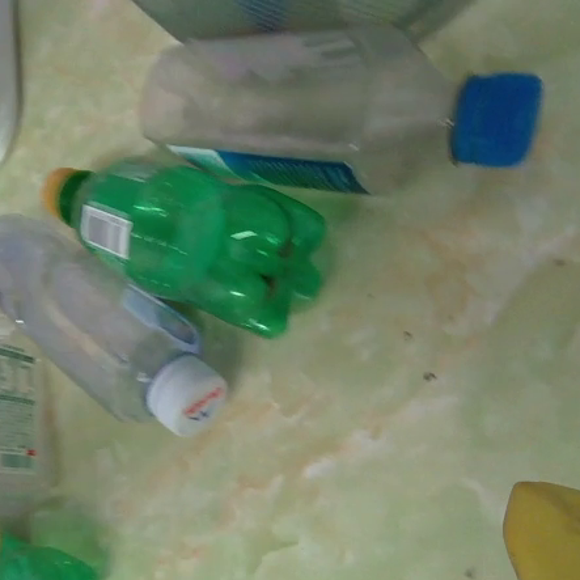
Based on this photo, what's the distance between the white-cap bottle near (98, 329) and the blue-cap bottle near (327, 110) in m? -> 0.131
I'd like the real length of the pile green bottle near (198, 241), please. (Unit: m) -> 0.119
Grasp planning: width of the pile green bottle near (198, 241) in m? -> 0.055
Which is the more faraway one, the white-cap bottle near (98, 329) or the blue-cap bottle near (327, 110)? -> white-cap bottle
